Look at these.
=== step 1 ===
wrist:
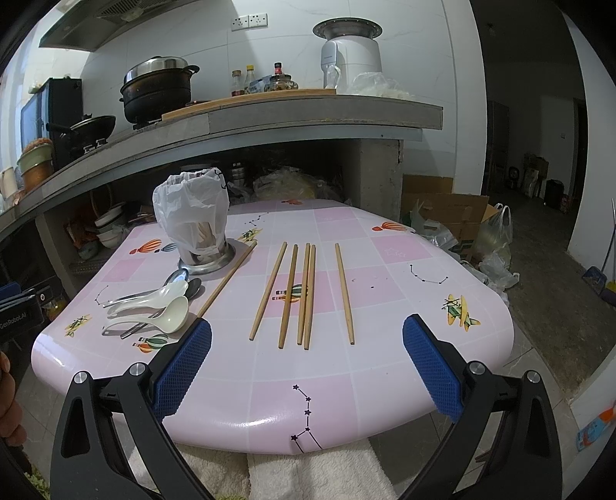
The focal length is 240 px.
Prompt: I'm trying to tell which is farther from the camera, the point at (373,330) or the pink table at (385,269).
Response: the pink table at (385,269)

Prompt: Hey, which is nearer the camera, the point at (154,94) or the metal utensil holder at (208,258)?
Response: the metal utensil holder at (208,258)

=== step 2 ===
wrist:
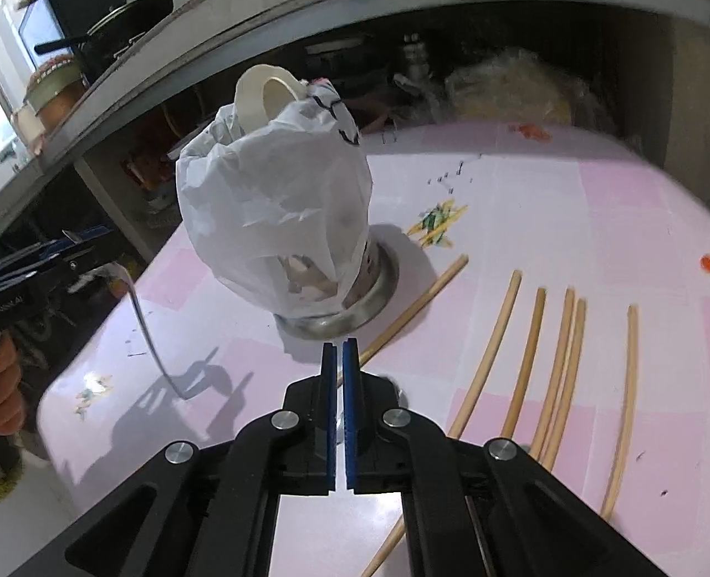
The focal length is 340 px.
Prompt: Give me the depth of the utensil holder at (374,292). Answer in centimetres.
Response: 27.1 centimetres

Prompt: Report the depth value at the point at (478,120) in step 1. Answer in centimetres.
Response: 96.7 centimetres

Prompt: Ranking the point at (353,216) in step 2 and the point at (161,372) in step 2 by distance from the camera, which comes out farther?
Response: the point at (161,372) in step 2

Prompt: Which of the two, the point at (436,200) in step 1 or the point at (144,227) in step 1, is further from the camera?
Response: the point at (436,200) in step 1

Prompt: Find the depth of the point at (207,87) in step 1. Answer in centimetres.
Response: 83.8 centimetres

